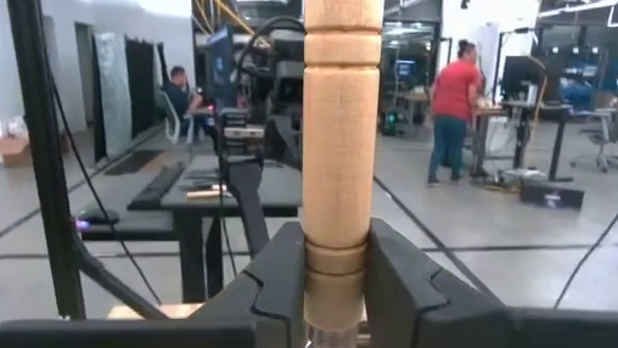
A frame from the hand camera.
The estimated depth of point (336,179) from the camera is 9 cm.
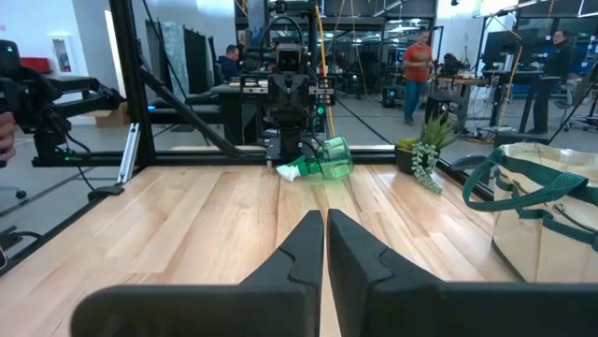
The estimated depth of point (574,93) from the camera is 491 cm.
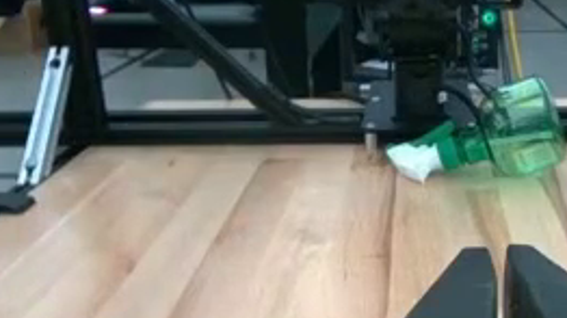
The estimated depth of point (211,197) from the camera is 65 cm.
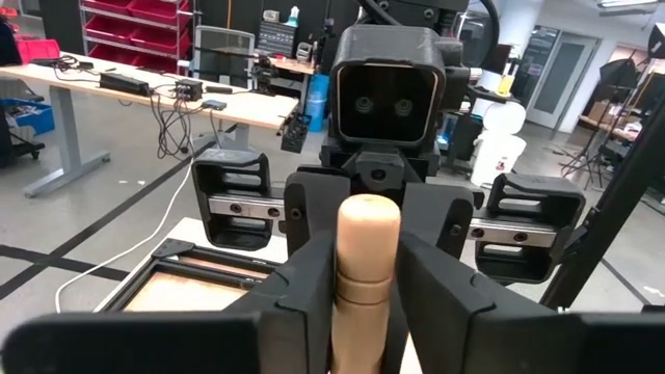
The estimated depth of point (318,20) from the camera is 438 cm.
